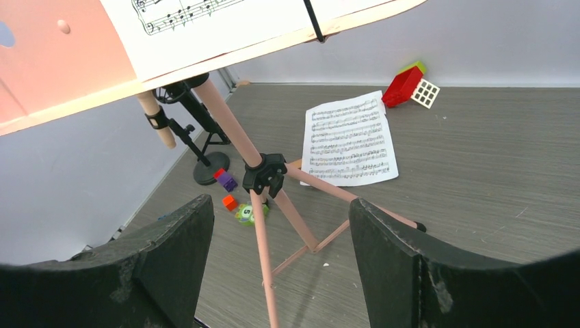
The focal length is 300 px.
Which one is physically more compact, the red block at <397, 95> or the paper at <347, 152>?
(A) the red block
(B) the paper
A
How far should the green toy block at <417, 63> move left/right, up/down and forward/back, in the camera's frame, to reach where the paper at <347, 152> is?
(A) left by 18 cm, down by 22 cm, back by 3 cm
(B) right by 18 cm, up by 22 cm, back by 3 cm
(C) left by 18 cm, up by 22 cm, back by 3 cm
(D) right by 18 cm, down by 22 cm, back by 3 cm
A
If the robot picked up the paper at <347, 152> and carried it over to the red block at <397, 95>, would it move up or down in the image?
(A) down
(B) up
B
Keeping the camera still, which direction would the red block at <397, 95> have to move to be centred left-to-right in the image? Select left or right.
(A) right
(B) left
B
